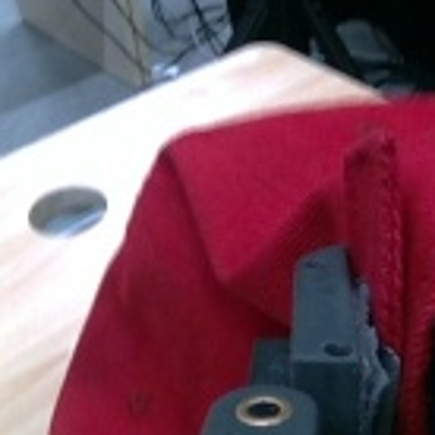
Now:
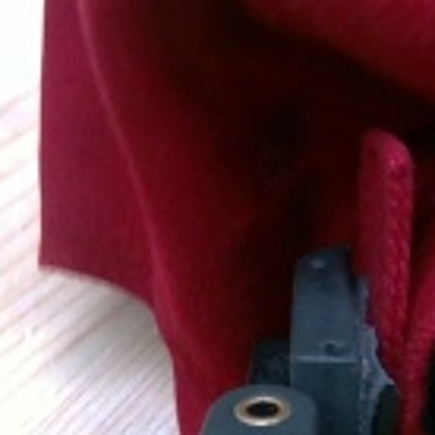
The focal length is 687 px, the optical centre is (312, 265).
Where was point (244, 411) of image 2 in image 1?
on the gripper
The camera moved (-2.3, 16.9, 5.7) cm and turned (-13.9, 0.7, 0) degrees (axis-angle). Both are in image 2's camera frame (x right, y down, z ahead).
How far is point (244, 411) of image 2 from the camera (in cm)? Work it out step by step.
Same point in image 1: it moves with the camera, so can't triangulate
Estimated depth ≈ 7.2 cm
